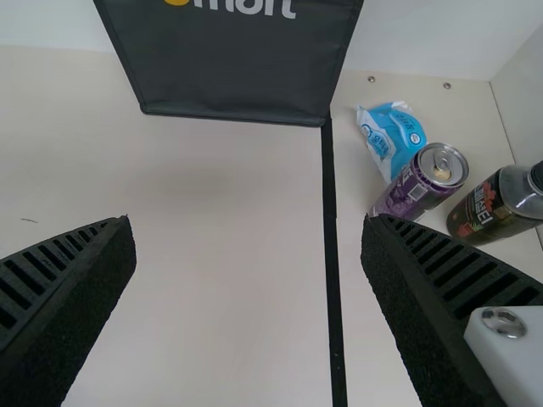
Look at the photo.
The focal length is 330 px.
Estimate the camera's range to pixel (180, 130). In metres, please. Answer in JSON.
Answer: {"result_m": 0.515}
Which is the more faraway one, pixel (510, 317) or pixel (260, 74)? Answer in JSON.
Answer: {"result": "pixel (260, 74)"}
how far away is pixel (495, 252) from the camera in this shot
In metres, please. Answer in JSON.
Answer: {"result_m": 0.469}
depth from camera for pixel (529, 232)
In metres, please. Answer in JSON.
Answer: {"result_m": 0.485}
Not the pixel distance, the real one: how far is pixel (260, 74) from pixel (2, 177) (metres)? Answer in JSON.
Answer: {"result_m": 0.389}
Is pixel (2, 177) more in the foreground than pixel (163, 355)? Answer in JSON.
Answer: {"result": false}
